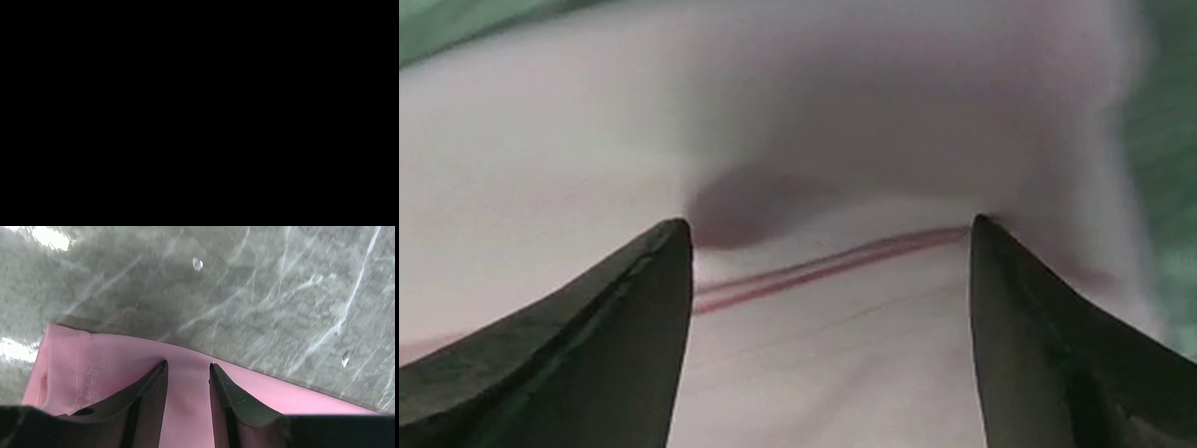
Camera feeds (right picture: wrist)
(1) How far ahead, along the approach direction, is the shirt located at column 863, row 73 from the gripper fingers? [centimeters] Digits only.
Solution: 1.7
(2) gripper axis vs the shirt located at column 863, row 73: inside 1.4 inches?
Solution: yes
